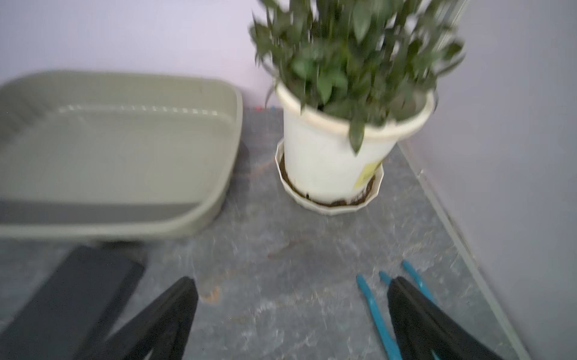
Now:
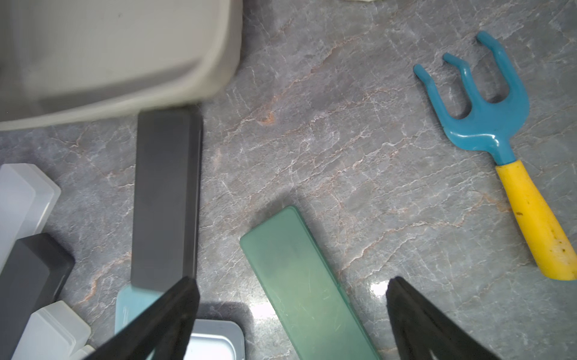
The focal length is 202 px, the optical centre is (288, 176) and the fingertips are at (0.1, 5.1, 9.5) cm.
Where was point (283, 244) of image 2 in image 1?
out of view
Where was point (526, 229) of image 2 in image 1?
out of view
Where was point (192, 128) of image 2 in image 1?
[119, 288]
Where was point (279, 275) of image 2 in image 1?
out of view
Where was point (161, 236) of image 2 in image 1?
out of view
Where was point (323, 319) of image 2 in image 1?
out of view
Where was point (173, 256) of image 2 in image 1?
out of view
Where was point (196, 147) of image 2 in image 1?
[111, 313]
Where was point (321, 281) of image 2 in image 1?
out of view
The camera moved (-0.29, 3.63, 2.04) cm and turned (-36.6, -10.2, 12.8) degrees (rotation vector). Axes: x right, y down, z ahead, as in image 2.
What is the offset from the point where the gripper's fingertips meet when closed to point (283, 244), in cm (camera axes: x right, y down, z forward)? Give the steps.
In image 1: out of view, so can't triangulate
Estimated depth ≈ 20.5 cm
Right of the camera ≈ -0.5 cm
Down from the camera ≈ 6.5 cm
Offset = (right, down, depth) - fingertips = (-0.5, 6.5, 20.5) - (0.1, 5.1, 9.5) = (-0.6, 1.4, 11.0) cm
Would the fingertips close on that exact spot? no
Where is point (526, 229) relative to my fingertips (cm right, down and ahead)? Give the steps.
In image 1: out of view, so can't triangulate
Estimated depth ≈ 18.2 cm
Right of the camera ≈ 21.4 cm
Down from the camera ≈ 4.5 cm
Offset = (right, down, depth) - fingertips = (21.4, 4.5, 18.2) - (0.1, 5.1, 9.5) = (21.3, -0.6, 8.7) cm
Would the fingertips close on that exact spot? no
